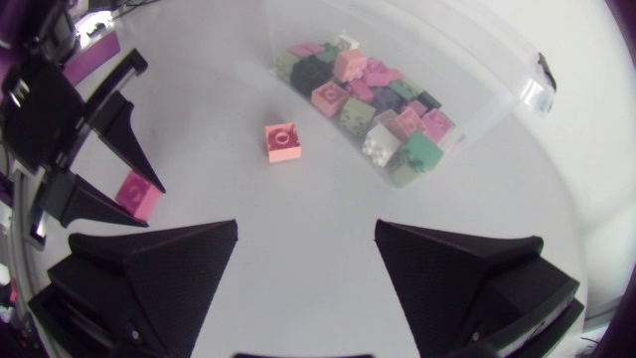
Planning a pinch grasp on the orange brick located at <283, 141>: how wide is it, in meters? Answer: 0.031 m
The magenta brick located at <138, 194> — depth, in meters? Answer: 0.144 m
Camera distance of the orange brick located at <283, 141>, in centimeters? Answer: 22.1 cm
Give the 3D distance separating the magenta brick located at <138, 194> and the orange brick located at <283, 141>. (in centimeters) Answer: 14.4 cm
